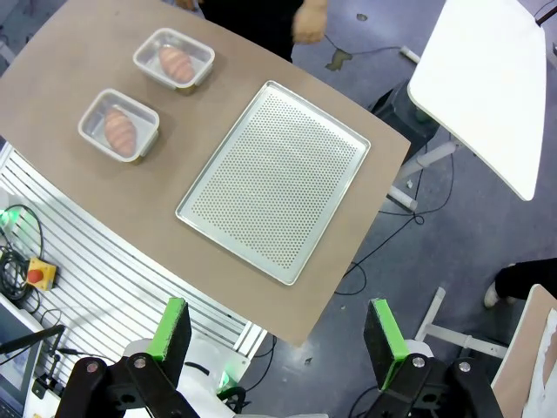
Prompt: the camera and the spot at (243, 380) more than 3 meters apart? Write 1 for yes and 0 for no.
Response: 0

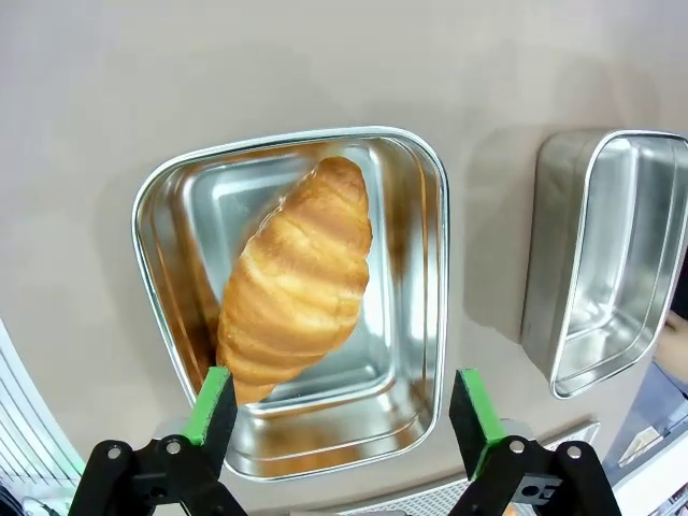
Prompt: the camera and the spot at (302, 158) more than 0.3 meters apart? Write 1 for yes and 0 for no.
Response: 0

